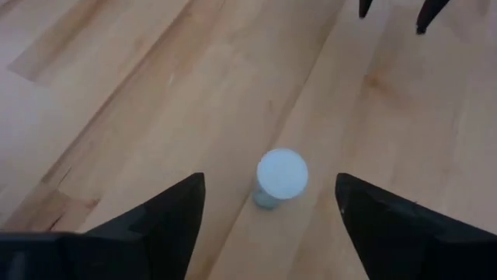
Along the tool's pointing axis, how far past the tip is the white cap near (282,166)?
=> 0.03 metres
